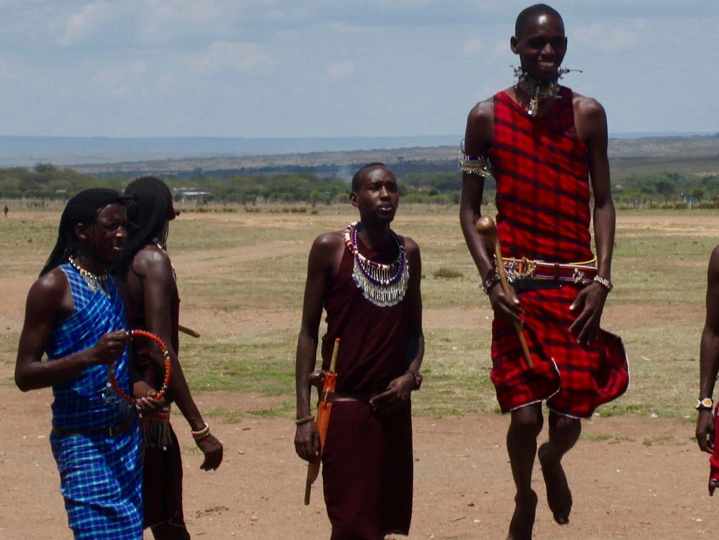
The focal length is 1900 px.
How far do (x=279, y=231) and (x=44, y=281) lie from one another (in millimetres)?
57027

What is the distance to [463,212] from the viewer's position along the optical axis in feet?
27.6

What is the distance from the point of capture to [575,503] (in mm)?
12511

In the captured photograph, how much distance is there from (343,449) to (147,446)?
3.08 feet

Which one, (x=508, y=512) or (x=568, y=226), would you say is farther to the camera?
(x=508, y=512)

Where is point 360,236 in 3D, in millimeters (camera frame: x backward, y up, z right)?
(-8177, 145, 7)

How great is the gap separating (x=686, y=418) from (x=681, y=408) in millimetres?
721

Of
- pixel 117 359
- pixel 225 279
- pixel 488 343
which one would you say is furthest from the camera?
pixel 225 279

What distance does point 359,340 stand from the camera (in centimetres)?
815

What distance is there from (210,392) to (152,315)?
11.7m

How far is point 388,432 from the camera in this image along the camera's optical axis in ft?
27.1

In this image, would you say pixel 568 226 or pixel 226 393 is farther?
pixel 226 393

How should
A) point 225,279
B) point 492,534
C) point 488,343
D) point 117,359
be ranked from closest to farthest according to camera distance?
point 117,359 → point 492,534 → point 488,343 → point 225,279

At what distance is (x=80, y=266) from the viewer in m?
7.45

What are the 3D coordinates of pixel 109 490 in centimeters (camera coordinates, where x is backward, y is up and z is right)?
(-737, -85, -96)

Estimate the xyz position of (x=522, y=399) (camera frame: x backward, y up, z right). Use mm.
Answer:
(-8048, -552, 692)

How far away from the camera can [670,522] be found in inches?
467

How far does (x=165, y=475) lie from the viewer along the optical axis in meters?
7.82

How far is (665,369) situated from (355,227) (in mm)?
12866

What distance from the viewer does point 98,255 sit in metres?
7.42

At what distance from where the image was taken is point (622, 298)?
104 feet

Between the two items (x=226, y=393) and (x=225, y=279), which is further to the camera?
(x=225, y=279)

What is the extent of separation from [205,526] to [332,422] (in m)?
3.95
